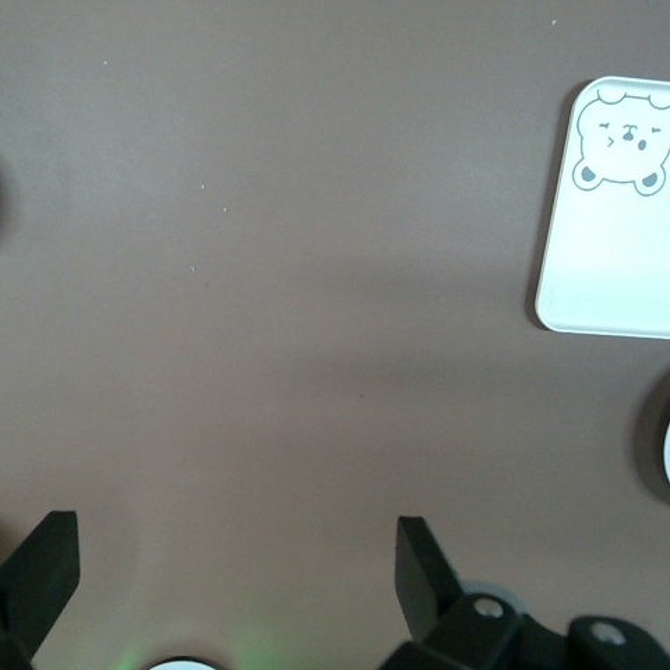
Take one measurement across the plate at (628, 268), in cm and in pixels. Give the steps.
True span ≈ 27.3 cm
Opposite edges: (624, 336), (640, 79)
Apparent span = sqrt((640 - 624)^2 + (336 - 79)^2) = 257 px
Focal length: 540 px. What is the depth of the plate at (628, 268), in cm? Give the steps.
Depth = focal length * true span / apparent span = 540 * 27.3 / 257 = 57.4 cm
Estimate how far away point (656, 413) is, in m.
0.648
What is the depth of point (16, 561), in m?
0.121
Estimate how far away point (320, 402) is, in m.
0.622
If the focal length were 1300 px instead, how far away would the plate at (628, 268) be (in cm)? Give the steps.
Depth = focal length * true span / apparent span = 1300 * 27.3 / 257 = 138.1 cm
